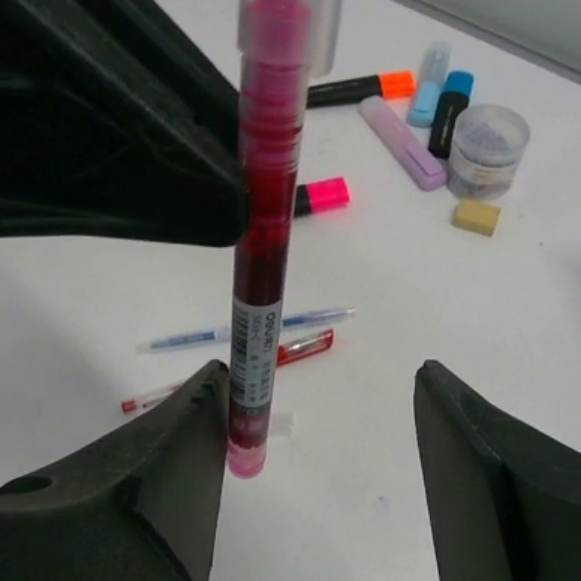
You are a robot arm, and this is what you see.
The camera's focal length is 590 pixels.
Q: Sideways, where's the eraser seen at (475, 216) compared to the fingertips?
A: 118 millimeters right
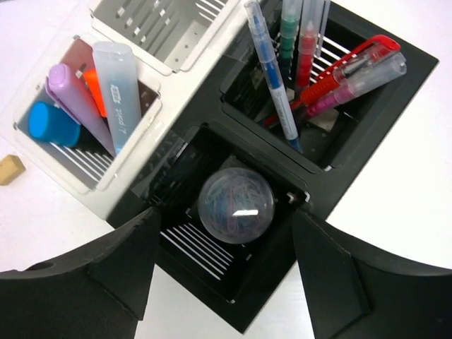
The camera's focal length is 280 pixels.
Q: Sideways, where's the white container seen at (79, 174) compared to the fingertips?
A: 97 millimeters left
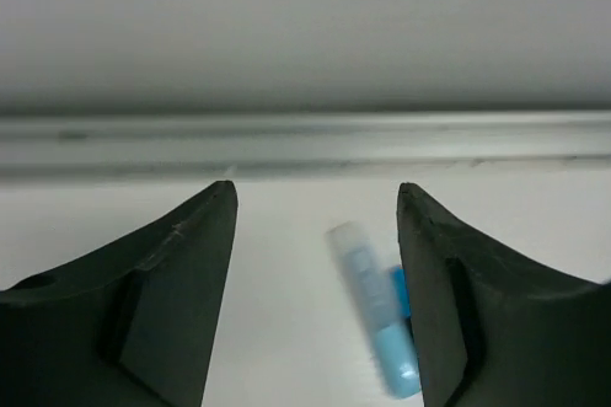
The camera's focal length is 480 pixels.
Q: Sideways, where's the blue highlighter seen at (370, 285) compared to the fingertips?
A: 32 millimeters right
